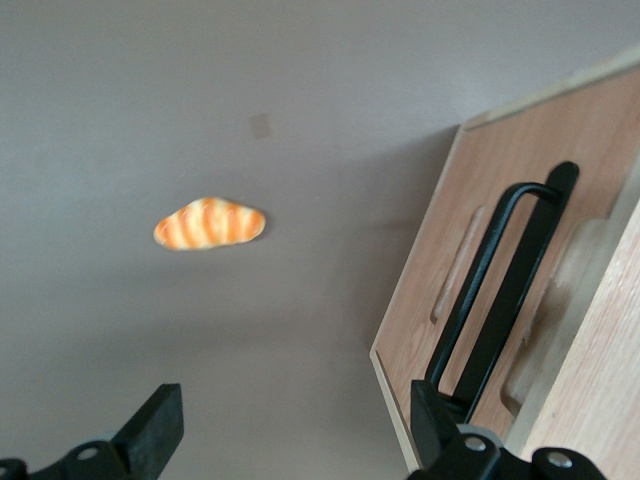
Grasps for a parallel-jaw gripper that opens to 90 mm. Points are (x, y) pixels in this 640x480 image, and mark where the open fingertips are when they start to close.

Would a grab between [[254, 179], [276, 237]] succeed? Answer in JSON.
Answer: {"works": false, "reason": "slips"}

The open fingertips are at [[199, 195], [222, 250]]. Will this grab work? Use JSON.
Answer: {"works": true}

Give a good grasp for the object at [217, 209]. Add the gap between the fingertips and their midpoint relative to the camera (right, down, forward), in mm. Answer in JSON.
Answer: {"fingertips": [[205, 190], [217, 253]], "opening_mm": 81, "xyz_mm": [-142, -30, 494]}

